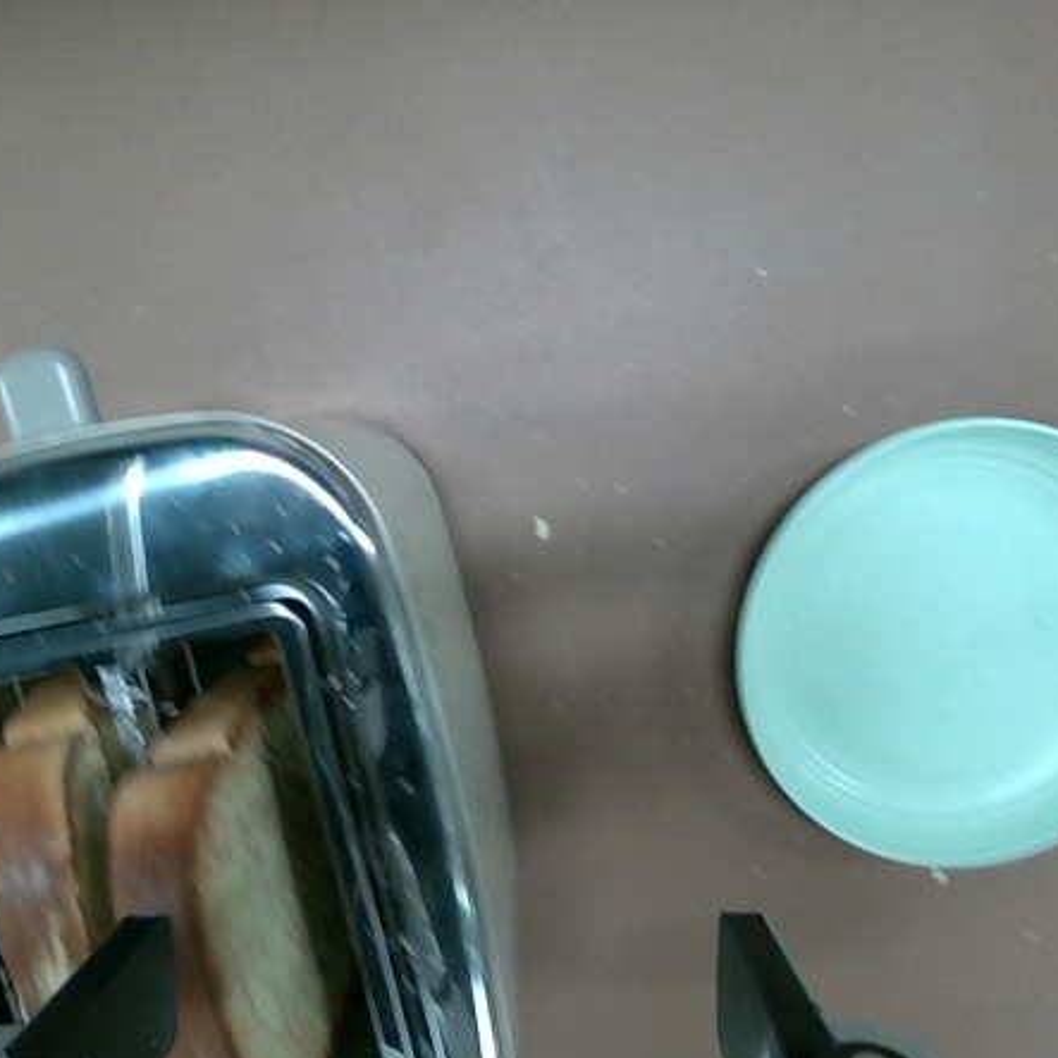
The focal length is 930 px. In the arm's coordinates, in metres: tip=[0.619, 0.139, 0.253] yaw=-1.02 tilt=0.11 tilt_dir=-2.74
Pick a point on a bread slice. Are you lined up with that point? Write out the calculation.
Bread slice: pixel (220, 846)
Going straight down, the gripper lands at: (492, 610)
Error right in the picture ≈ -0.057 m
Error up in the picture ≈ -0.009 m
Picture right, in the arm's axes = (cos(yaw), sin(yaw)) = (cos(-1.02), sin(-1.02)) = (0.523, -0.852)
Picture up, in the arm's axes = (-sin(yaw), cos(yaw)) = (0.852, 0.523)
Move = error right · picture right + error up · picture up = -0.057 · (0.523, -0.852) + (-0.009) · (0.852, 0.523) = (-0.037, 0.044) m
Target = tip + move = (0.619, 0.139) + (-0.037, 0.044) = (0.582, 0.183) m
Distance to move = √((-0.037)² + 0.044²) = 0.057 m
Lined up (within 0.02 m)? 0.057 ≥ 0.02, so no
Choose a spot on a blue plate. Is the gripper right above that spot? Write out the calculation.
Blue plate: pixel (973, 619)
Going straight down, the gripper lands at: (492, 610)
Error right in the picture ≈ 0.216 m
Error up in the picture ≈ -0.007 m
Picture right, in the arm's axes = (cos(yaw), sin(yaw)) = (cos(-1.02), sin(-1.02)) = (0.523, -0.852)
Picture up, in the arm's axes = (-sin(yaw), cos(yaw)) = (0.852, 0.523)
Move = error right · picture right + error up · picture up = 0.216 · (0.523, -0.852) + (-0.007) · (0.852, 0.523) = (0.107, -0.188) m
Target = tip + move = (0.619, 0.139) + (0.107, -0.188) = (0.726, -0.049) m
Distance to move = √(0.107² + (-0.188)²) = 0.216 m
Lined up (within 0.02 m)? 0.216 ≥ 0.02, so no
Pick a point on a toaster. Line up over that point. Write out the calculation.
Toaster: pixel (146, 550)
Going straight down, the gripper lands at: (492, 610)
Error right in the picture ≈ -0.078 m
Error up in the picture ≈ 0.058 m
Picture right, in the arm's axes = (cos(yaw), sin(yaw)) = (cos(-1.02), sin(-1.02)) = (0.523, -0.852)
Picture up, in the arm's axes = (-sin(yaw), cos(yaw)) = (0.852, 0.523)
Move = error right · picture right + error up · picture up = -0.078 · (0.523, -0.852) + 0.058 · (0.852, 0.523) = (0.009, 0.097) m
Target = tip + move = (0.619, 0.139) + (0.009, 0.097) = (0.628, 0.236) m
Distance to move = √(0.009² + 0.097²) = 0.097 m
Already lined up (within 0.02 m)? 0.097 ≥ 0.02, so no
